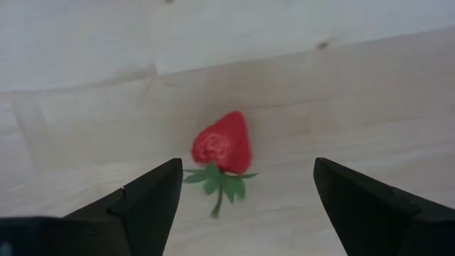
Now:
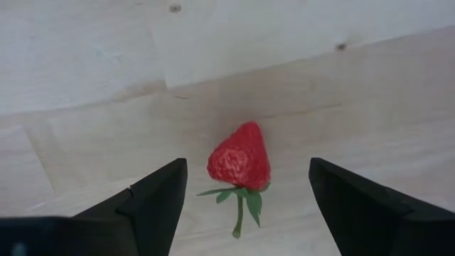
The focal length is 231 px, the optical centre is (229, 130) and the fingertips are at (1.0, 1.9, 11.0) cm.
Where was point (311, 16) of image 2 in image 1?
[296, 14]
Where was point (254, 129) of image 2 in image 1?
[238, 119]
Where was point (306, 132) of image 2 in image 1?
[288, 124]
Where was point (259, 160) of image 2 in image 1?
[241, 146]
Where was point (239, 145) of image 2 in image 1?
[223, 132]
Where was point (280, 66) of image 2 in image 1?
[265, 60]
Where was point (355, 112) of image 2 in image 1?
[334, 107]
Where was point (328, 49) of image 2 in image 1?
[310, 47]
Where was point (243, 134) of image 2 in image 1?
[228, 122]
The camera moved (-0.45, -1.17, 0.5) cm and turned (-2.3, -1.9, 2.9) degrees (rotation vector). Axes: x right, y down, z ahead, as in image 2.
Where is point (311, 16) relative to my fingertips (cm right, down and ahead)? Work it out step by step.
Same point in image 1: (296, 14)
Lens distortion: small
Without the rotation = (296, 14) rotated by (2.3, 1.9, -2.9) degrees = (300, -3)
Disparity in y = -3 - 16 = -19 px
Pixels from centre = -3 - 130 = -133 px
Depth = (focal length × move down - pixels from centre × move ahead) / disparity = (231 × (-1.17) - (-133) × 0.5) / (-19) = (-270.27 - (-66.5)) / (-19) = -203.77 / (-19) = 10.7 cm
Right of the camera = (x - centre x) × depth / focal length = (311 - 229) × 10.7 / 231 = 3.8 cm
Down from the camera = (y - centre y) × depth / focal length = (16 - 130) × 10.7 / 231 = -5.3 cm
Offset = (right, down, depth) - fingertips = (3.8, -5.3, 10.7) - (1.0, 1.9, 11.0) = (2.8, -7.2, -0.3) cm
Would closing now pinch that exact spot? no
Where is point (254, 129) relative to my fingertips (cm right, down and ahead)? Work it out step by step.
Same point in image 1: (238, 119)
Lens distortion: small
Without the rotation = (238, 119) rotated by (2.3, 1.9, -2.9) degrees = (245, 109)
Disparity in y = 109 - 129 = -20 px
Pixels from centre = 109 - 130 = -21 px
Depth = (focal length × move down - pixels from centre × move ahead) / disparity = (231 × (-1.17) - (-21) × 0.5) / (-20) = (-270.27 - (-10.5)) / (-20) = -259.77 / (-20) = 13.0 cm
Right of the camera = (x - centre x) × depth / focal length = (254 - 229) × 13.0 / 231 = 1.4 cm
Down from the camera = (y - centre y) × depth / focal length = (129 - 130) × 13.0 / 231 = -0.1 cm
Offset = (right, down, depth) - fingertips = (1.4, -0.1, 13.0) - (1.0, 1.9, 11.0) = (0.4, -2.0, 2.0) cm
Would closing now pinch that exact spot? no
